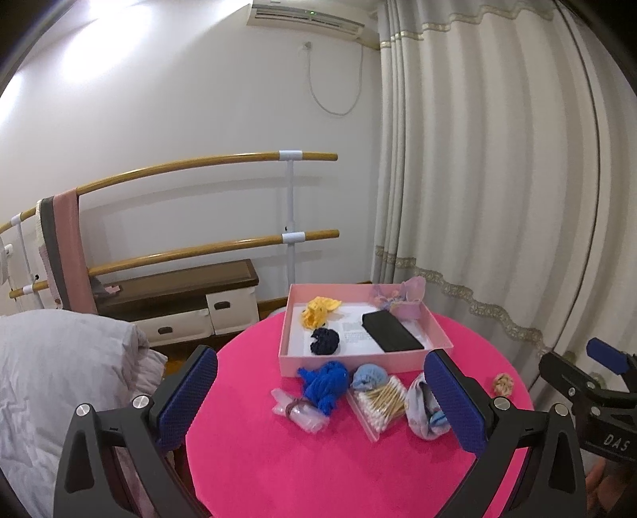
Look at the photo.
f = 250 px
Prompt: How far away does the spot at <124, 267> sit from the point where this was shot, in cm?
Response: 107.3 cm.

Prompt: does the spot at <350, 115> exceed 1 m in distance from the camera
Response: Yes.

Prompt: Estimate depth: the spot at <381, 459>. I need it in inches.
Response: 10.6 in.

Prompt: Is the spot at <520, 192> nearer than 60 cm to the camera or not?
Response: No.

